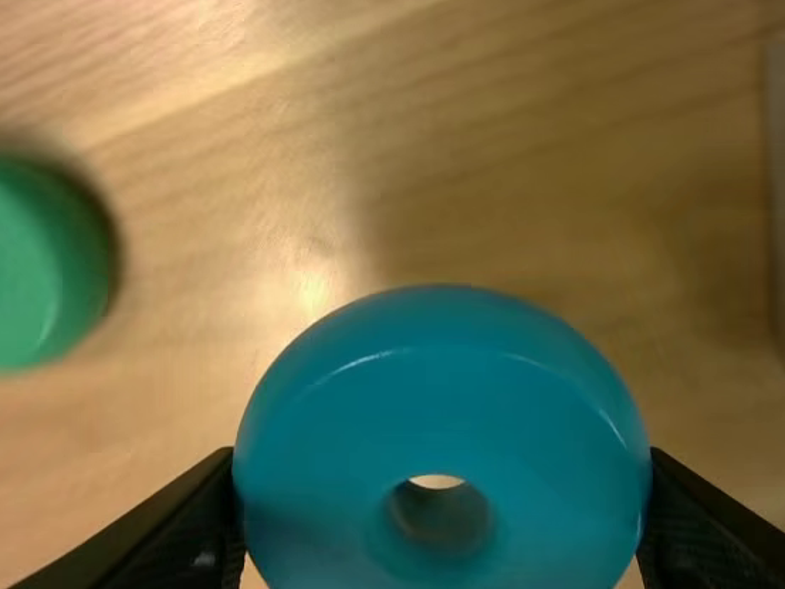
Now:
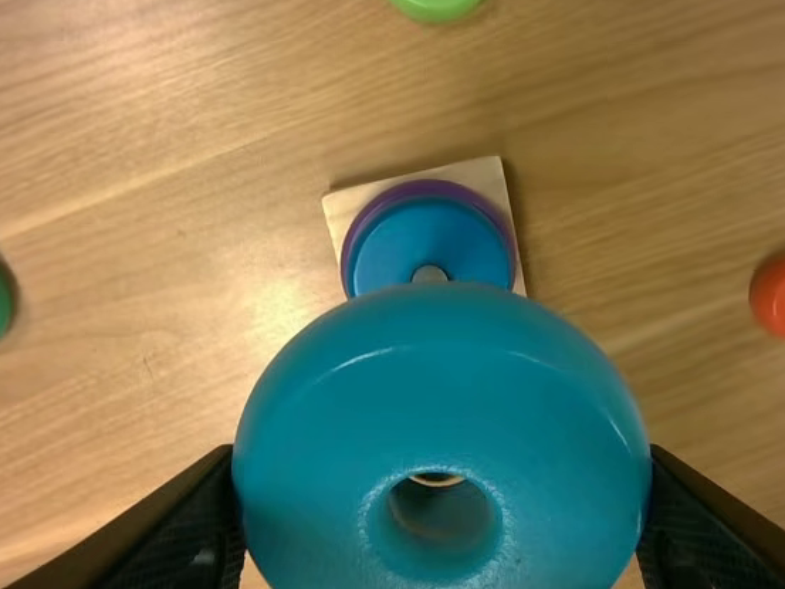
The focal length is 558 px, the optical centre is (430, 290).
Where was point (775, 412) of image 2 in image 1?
out of view
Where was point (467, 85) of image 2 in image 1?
out of view
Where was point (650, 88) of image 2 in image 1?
out of view
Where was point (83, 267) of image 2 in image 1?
[245, 202]
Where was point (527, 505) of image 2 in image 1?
moved
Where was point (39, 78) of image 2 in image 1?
out of view
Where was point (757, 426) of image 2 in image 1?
out of view
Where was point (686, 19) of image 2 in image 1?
out of view
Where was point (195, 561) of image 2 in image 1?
on the gripper
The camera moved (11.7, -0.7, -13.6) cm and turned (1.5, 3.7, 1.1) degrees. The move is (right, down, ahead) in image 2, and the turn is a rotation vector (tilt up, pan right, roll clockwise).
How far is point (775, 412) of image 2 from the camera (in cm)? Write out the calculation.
Same point in image 1: out of view, so can't triangulate
Estimated depth: about 30.7 cm
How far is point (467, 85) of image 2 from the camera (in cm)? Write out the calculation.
Same point in image 1: out of view, so can't triangulate
Estimated depth: about 26.0 cm
